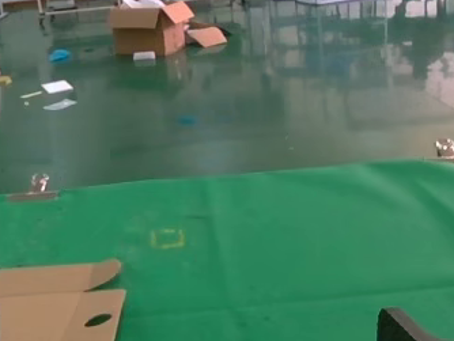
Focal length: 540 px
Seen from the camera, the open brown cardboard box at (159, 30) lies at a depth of 419.0 centimetres.
